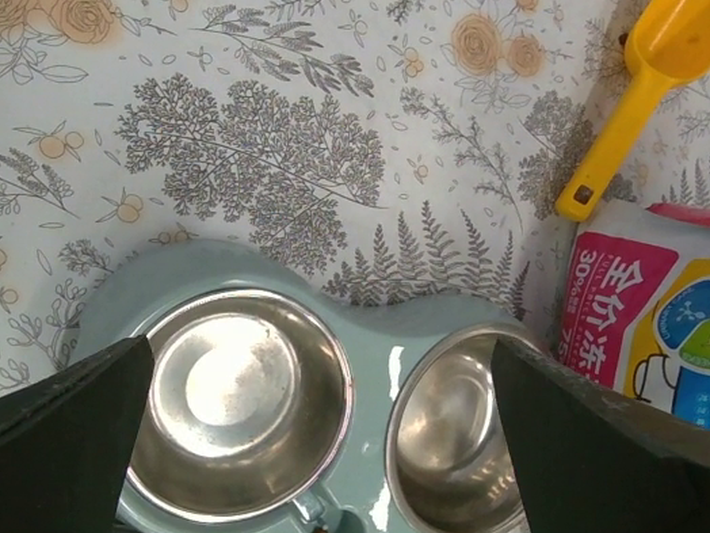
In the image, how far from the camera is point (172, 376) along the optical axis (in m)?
0.289

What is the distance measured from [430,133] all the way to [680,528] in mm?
328

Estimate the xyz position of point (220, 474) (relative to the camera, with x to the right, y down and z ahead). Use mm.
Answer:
(-71, 108, 299)

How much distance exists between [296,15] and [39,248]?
0.619 feet

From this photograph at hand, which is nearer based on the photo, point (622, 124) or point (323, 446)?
point (323, 446)

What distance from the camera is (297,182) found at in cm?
33.9

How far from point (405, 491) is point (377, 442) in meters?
0.053

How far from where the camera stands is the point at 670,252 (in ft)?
1.179

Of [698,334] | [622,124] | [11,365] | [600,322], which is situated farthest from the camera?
[622,124]

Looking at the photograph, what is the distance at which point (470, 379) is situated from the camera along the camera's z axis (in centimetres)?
38.5

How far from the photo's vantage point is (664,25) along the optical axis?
0.428 m

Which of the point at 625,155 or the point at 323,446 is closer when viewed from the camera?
the point at 323,446

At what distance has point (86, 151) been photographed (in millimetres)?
288

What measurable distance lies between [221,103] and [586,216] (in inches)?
10.16

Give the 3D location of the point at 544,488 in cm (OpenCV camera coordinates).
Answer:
(3.7, 4.3, 11.4)

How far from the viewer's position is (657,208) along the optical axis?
0.407 m

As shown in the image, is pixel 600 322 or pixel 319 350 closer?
pixel 319 350

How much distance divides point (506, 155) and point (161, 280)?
247mm

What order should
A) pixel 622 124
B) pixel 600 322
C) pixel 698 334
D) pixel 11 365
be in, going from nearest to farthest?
pixel 11 365
pixel 698 334
pixel 600 322
pixel 622 124

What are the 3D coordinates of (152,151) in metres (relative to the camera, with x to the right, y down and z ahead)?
(-0.107, -0.060, 0.302)

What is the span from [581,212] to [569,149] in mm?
50

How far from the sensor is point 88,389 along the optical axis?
0.350 ft

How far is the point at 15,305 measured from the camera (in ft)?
0.911
